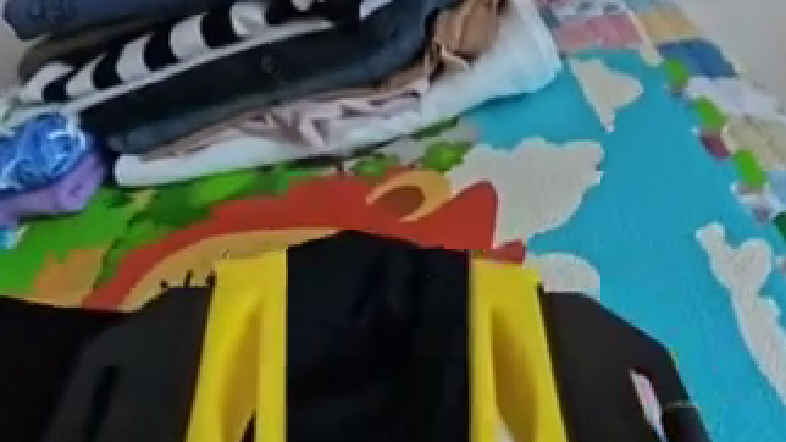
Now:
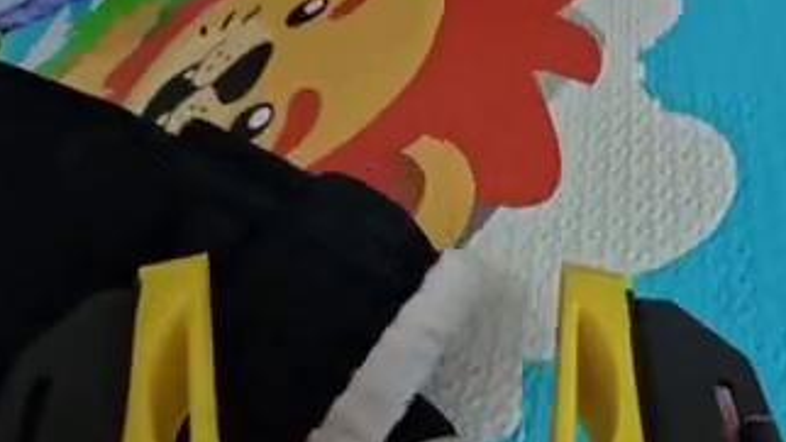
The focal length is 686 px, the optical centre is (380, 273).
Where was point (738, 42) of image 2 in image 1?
[643, 305]
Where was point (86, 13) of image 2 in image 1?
[3, 247]
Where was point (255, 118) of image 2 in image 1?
hidden
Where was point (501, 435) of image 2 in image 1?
out of view
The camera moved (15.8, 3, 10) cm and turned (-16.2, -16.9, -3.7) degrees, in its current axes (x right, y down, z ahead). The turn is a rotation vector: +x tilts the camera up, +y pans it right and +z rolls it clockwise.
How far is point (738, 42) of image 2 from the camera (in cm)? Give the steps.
Same point in image 1: (643, 305)
Lens distortion: too large to triangulate
Depth ≈ 31.7 cm
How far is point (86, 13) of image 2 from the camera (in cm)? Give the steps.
Same point in image 1: (3, 247)
Lens distortion: too large to triangulate
Depth ≈ 85.2 cm
